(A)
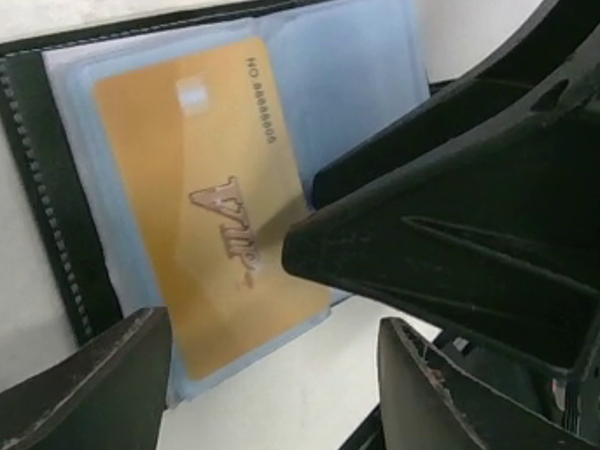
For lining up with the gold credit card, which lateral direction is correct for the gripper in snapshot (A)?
Left

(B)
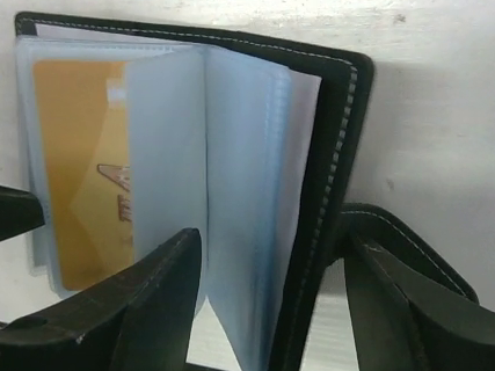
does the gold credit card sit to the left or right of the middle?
Left

